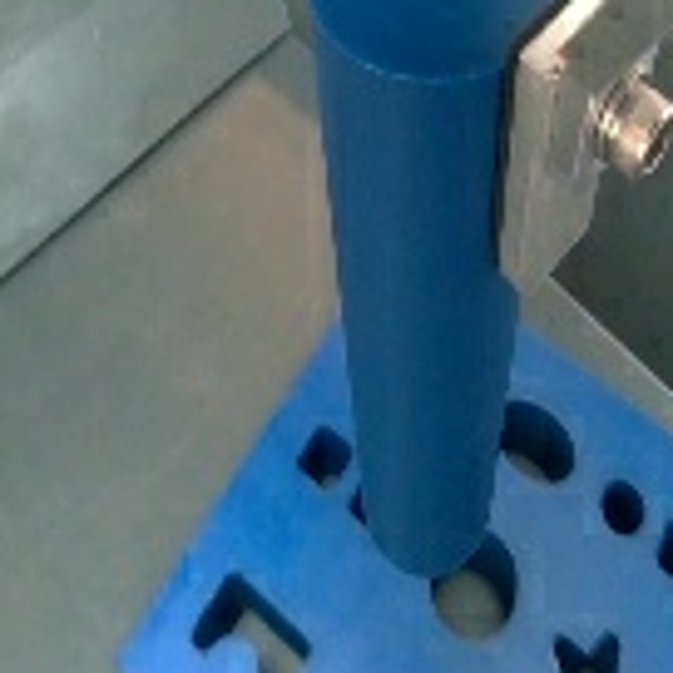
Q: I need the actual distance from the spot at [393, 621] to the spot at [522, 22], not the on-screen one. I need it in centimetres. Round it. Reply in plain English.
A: Best guess: 29 cm.
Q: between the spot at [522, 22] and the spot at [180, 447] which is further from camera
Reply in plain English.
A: That's the spot at [180, 447].
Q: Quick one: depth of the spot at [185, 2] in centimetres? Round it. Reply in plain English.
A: Its depth is about 56 cm.
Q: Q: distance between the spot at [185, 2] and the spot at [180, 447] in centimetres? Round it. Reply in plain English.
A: It's about 25 cm.
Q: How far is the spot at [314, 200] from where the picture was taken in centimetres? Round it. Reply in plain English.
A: Around 53 cm.
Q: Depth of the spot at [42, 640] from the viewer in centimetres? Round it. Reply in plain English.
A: Roughly 43 cm.
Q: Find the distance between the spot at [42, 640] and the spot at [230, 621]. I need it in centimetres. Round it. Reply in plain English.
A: ~10 cm
